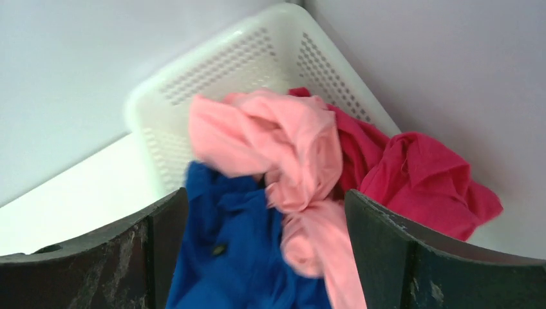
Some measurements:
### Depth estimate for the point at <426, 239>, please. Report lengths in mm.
82

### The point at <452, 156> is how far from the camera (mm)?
217

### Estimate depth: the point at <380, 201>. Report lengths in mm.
240

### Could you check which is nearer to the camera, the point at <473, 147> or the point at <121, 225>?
point at <121, 225>

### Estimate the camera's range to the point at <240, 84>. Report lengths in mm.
416

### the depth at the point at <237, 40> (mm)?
357

